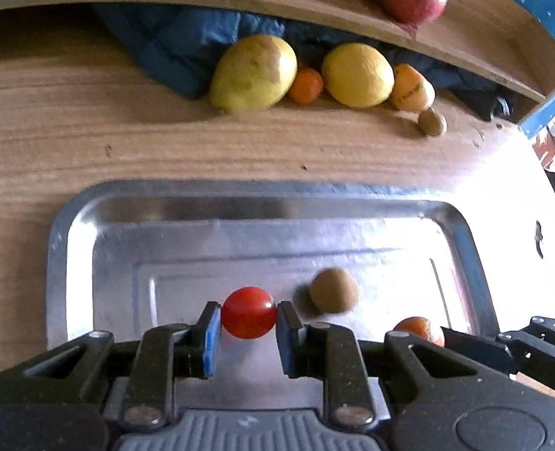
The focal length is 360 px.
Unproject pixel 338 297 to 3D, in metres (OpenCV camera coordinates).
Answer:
(0.033, 0.039, 0.190)

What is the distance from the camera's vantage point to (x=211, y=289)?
18.8 cm

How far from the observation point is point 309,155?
255mm

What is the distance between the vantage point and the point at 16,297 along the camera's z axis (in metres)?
0.147

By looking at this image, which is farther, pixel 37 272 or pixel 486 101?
pixel 486 101

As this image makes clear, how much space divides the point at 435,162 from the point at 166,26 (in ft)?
0.840

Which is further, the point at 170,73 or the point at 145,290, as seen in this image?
the point at 170,73

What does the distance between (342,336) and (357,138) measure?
0.216 m

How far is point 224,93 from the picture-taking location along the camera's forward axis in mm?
219

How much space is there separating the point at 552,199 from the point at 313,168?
0.375m

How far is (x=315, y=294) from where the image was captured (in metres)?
0.195

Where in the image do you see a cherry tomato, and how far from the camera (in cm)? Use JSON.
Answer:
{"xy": [248, 312], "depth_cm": 14.4}

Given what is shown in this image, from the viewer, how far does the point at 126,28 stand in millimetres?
221

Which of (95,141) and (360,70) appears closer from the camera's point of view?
(95,141)

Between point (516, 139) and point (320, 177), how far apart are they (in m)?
0.352

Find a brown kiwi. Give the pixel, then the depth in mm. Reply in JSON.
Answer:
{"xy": [333, 291], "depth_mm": 190}

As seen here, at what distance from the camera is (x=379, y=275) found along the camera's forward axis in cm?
23.0

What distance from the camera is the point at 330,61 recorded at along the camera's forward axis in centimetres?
26.5

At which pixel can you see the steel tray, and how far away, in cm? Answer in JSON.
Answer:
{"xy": [71, 227], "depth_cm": 15.9}

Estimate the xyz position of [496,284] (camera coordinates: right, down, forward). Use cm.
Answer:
(19.5, 5.2, 27.2)
